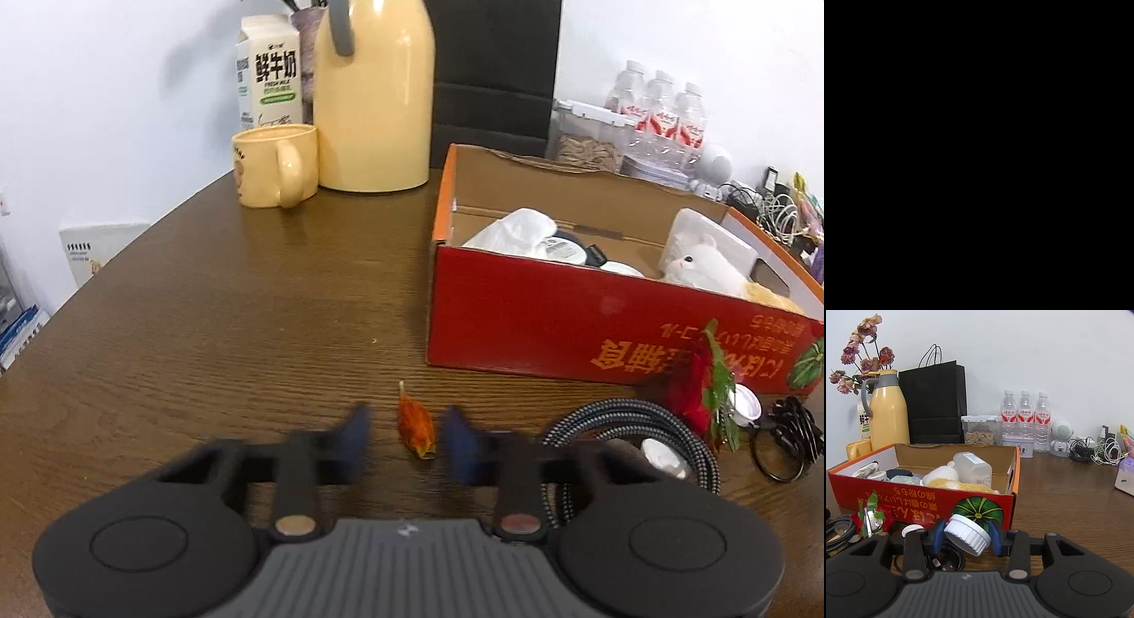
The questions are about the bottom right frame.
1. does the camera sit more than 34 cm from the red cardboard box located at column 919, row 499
No
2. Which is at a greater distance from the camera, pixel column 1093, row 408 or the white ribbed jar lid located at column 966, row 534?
Pixel column 1093, row 408
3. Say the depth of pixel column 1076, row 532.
Approximately 21.2 cm
